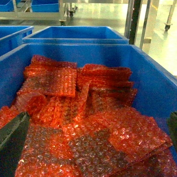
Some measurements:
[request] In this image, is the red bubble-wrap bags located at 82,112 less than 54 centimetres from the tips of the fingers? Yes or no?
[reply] Yes.
